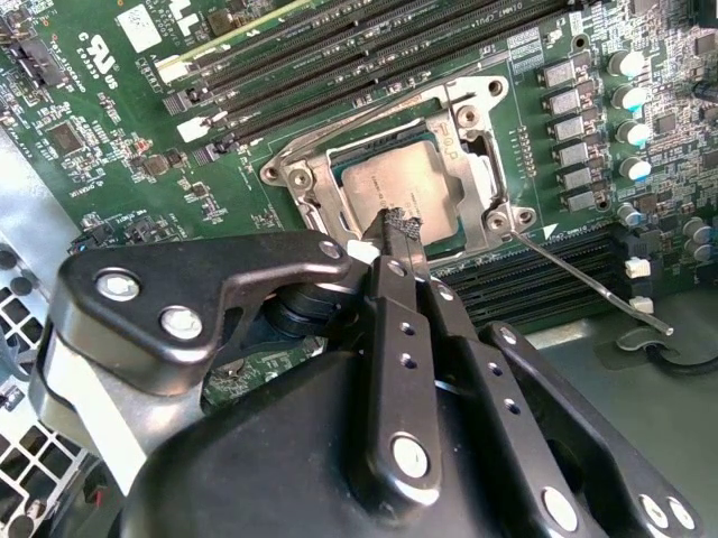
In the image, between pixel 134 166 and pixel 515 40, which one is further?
pixel 134 166

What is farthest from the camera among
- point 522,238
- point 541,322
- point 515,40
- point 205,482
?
point 541,322

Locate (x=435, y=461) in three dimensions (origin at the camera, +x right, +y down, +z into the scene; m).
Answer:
(0.011, 0.029, 0.065)

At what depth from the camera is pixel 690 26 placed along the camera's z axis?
15.4 cm

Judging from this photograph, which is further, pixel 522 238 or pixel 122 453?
pixel 522 238

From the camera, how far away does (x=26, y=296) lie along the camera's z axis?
0.769ft

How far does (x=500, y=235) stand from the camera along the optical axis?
0.193 m

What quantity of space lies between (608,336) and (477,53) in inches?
5.58

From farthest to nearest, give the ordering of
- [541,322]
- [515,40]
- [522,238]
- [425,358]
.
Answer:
[541,322], [522,238], [515,40], [425,358]

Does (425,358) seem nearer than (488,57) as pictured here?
Yes

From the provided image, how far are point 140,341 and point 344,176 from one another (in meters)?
0.124

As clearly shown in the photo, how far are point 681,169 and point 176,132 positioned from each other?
0.674 feet

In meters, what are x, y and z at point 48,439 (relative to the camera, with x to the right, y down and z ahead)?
(-0.158, 0.088, 0.224)

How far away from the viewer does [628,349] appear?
0.193m

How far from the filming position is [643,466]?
0.089 meters

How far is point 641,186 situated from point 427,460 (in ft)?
0.562

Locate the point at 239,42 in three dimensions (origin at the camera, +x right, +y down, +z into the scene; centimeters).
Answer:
(-4.2, -8.0, 15.6)

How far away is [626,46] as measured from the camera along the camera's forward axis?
0.517ft

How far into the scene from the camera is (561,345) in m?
0.216

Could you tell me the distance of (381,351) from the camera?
0.270 feet

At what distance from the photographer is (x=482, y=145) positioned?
17.6cm

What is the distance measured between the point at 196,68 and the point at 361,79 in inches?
2.35

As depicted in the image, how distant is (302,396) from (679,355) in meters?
0.180
